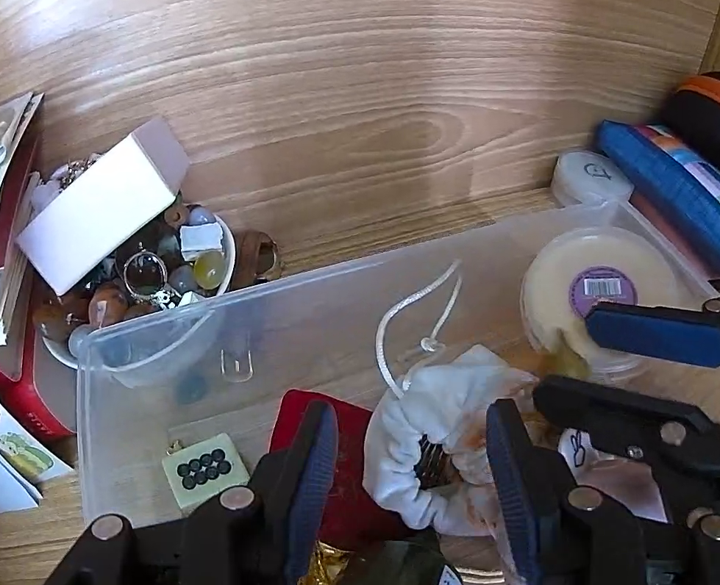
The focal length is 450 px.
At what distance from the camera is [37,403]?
160 millimetres

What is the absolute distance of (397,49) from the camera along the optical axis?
227mm

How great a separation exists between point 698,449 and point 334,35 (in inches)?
9.28

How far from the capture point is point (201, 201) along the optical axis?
0.815 ft

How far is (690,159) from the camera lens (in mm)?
255

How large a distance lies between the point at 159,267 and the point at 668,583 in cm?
20.7

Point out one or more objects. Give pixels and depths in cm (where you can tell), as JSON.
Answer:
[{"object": "clear plastic storage bin", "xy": [136, 411]}, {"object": "wood-grain desk", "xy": [379, 117], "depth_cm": 25.4}, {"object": "white drawstring cloth pouch", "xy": [437, 449], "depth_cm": 14.8}, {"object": "dark red velvet bag", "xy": [354, 479], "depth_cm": 16.2}, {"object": "white-and-pink cardboard box", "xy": [107, 206], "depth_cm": 15.7}]

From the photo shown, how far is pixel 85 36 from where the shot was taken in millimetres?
161

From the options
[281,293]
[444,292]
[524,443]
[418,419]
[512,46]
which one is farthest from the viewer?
[512,46]

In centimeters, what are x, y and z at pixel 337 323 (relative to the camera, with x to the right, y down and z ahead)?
(-0.9, 1.3, 19.0)

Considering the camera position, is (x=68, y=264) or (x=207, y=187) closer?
(x=68, y=264)

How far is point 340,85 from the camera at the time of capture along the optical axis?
23.2 cm

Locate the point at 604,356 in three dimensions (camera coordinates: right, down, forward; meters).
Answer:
(0.092, 0.025, 0.153)

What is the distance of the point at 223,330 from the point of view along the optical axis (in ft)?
0.597

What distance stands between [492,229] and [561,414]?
0.289ft

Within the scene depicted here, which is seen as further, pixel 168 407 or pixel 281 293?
pixel 168 407

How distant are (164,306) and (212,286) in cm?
2.4

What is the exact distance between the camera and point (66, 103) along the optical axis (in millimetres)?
179
